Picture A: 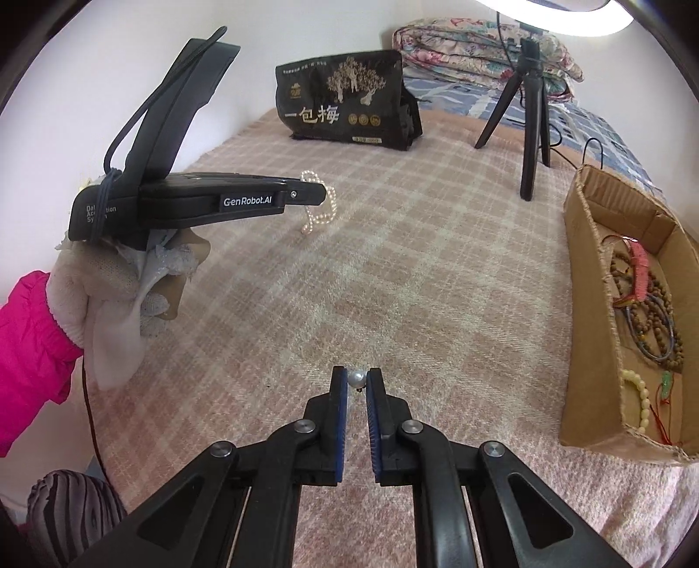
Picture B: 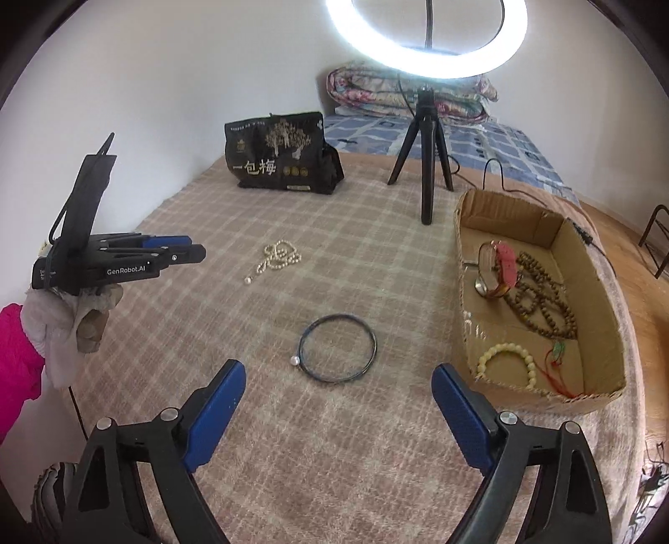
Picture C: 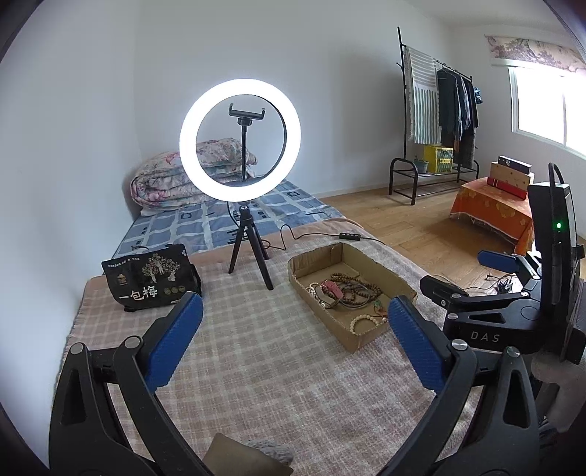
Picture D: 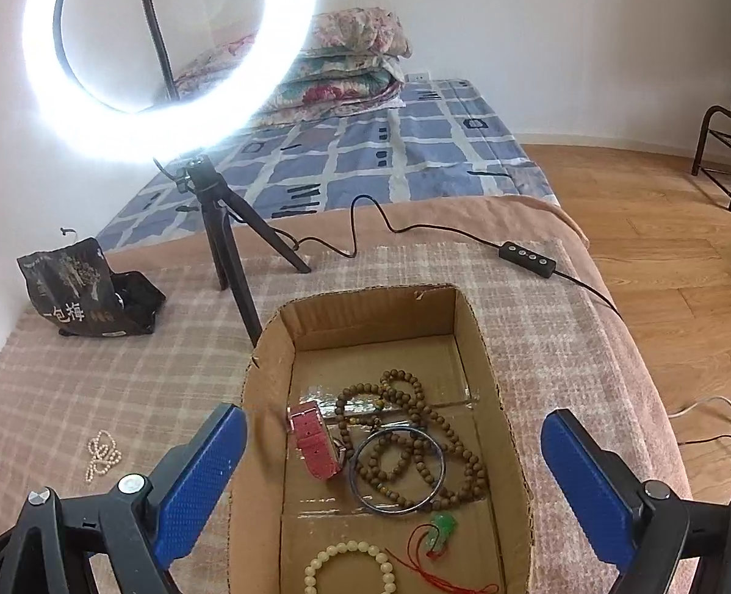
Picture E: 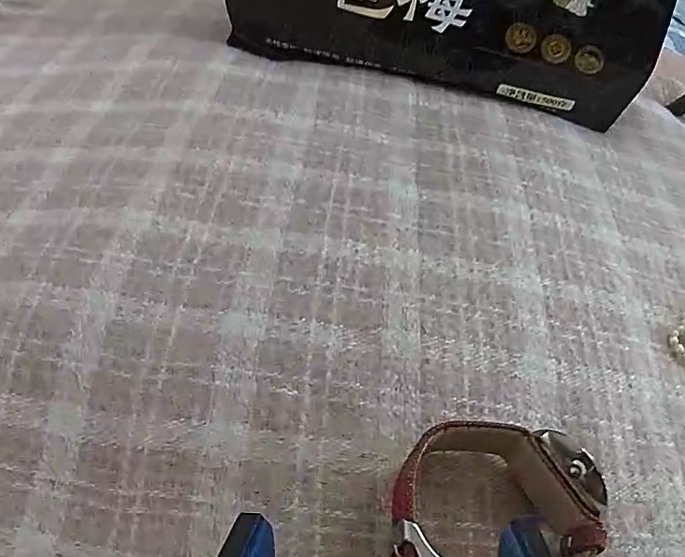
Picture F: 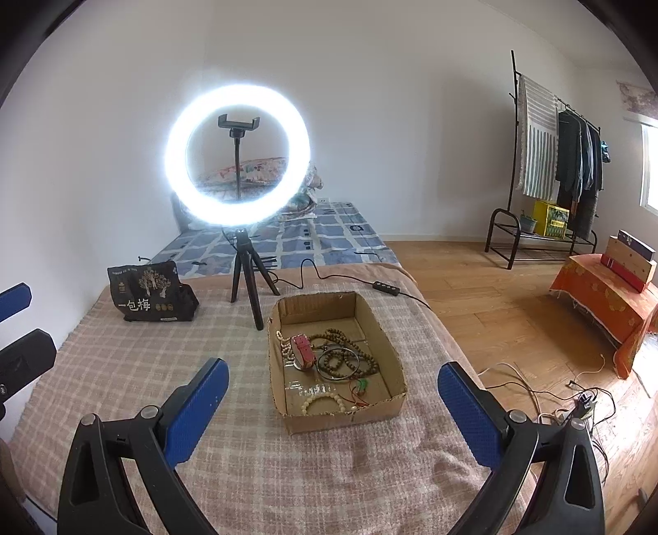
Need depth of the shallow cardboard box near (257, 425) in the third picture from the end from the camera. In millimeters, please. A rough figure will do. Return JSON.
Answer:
{"estimate_mm": 261}
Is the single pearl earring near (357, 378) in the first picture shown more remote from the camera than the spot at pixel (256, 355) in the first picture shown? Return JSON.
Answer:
{"estimate": false}
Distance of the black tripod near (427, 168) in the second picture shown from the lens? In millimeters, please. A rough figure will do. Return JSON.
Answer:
{"estimate_mm": 322}
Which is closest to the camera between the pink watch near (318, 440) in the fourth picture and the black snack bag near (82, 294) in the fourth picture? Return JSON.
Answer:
{"estimate": "pink watch"}
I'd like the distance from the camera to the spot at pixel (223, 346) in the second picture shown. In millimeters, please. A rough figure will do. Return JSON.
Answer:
{"estimate_mm": 239}
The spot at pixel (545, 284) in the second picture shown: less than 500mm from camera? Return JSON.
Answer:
{"estimate": true}
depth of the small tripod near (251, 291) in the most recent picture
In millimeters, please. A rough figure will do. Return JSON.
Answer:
{"estimate_mm": 503}
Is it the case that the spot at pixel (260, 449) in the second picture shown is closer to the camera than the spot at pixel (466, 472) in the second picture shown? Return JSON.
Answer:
{"estimate": false}
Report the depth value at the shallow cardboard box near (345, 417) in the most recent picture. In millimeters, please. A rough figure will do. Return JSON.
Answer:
{"estimate_mm": 278}
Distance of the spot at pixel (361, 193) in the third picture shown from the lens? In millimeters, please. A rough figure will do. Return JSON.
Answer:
{"estimate_mm": 2143}
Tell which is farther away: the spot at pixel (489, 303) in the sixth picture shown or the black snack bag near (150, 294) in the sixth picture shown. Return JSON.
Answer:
{"estimate": "spot at pixel (489, 303) in the sixth picture shown"}
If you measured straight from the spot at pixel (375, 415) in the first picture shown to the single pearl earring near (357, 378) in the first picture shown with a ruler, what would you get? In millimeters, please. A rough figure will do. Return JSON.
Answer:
{"estimate_mm": 35}
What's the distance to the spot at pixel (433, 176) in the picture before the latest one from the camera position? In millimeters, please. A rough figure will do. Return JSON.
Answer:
{"estimate_mm": 247}
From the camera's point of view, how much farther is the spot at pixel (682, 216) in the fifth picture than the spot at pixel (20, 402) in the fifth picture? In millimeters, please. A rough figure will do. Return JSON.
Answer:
{"estimate_mm": 122}
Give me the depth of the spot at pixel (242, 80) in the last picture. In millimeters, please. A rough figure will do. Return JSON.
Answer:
{"estimate_mm": 1190}
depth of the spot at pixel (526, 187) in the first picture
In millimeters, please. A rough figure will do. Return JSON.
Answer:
{"estimate_mm": 239}
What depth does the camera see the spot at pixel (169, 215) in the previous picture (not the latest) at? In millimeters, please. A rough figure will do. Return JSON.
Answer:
{"estimate_mm": 206}
